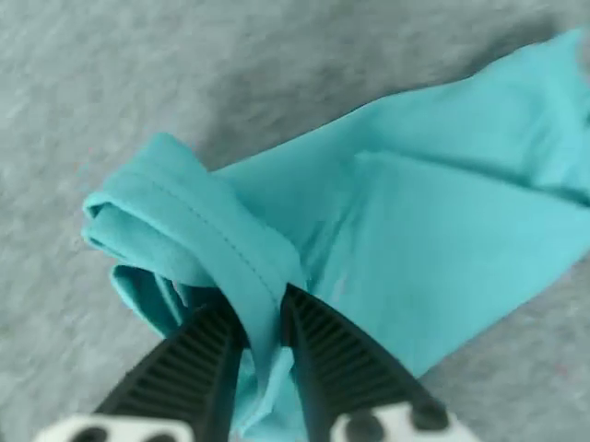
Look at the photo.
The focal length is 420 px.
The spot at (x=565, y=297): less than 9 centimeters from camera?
No.
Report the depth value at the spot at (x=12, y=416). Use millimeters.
Roughly 227 millimeters from the viewpoint.
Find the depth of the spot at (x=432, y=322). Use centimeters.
It's roughly 19.3 centimeters from the lens.
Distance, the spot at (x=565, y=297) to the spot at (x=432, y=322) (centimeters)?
Around 7.5 centimeters, point to point.
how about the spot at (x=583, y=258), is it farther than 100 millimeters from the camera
Yes.
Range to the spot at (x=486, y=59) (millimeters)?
204 millimeters, roughly.
